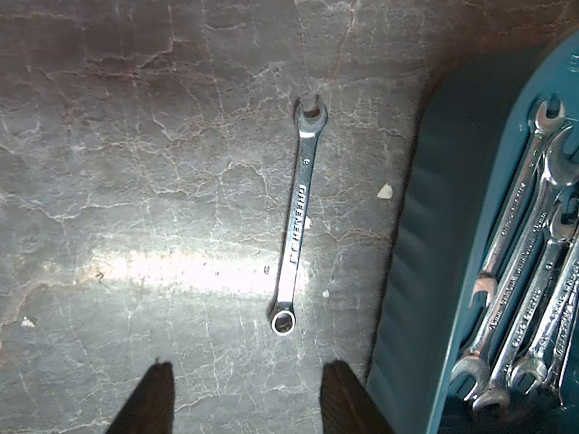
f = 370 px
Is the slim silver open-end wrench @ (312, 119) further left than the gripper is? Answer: Nope.
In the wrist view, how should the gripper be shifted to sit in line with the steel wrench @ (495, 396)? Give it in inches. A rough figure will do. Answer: 7 inches right, 6 inches down.
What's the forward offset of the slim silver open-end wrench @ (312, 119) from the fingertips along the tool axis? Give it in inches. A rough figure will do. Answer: Around 4 inches.
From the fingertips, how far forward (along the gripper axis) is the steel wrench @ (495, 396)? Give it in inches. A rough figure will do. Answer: Around 4 inches.
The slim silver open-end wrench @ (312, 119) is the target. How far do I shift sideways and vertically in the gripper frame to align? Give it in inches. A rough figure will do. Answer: 1 inch right, 1 inch up.
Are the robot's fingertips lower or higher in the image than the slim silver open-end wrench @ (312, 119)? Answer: The robot's fingertips are lower in the image.
